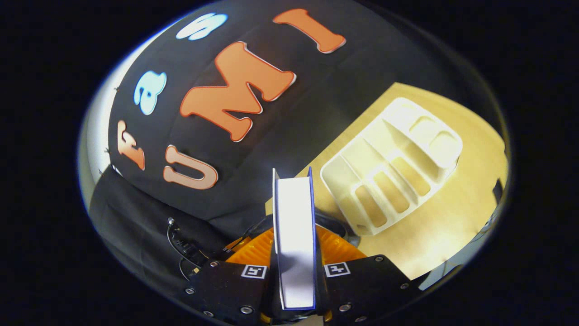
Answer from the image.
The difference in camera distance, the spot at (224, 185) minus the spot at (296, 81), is 29.7 cm.
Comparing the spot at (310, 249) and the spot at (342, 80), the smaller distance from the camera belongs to the spot at (310, 249).
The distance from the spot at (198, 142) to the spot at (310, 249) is 61.7 cm.
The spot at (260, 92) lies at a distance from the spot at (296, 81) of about 13.8 cm.
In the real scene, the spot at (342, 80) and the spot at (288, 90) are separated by 23.5 cm, point to point.
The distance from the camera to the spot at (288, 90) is 45.8 cm.
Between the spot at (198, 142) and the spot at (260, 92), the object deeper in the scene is the spot at (198, 142).
